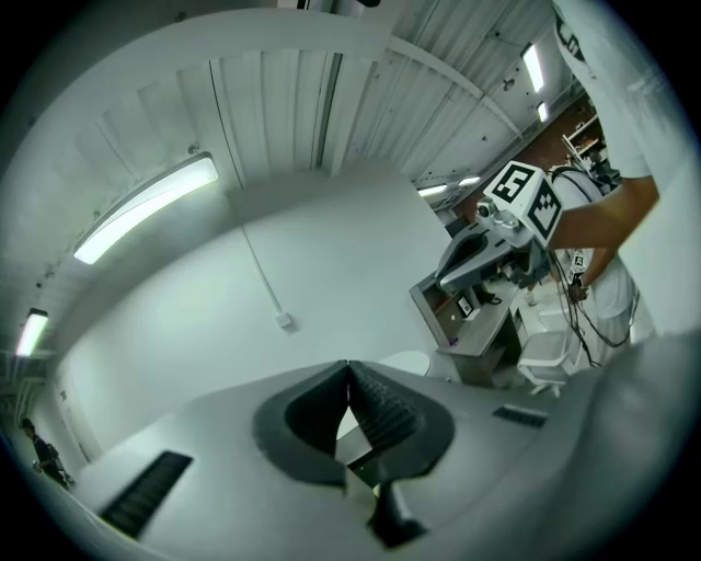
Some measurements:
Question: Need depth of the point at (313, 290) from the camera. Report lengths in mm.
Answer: 1174 millimetres

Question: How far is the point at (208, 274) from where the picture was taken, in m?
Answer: 0.991 metres

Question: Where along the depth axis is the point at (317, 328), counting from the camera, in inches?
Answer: 43.6 inches

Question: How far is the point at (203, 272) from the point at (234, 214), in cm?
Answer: 53.9 centimetres

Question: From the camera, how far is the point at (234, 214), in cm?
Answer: 116.3 centimetres

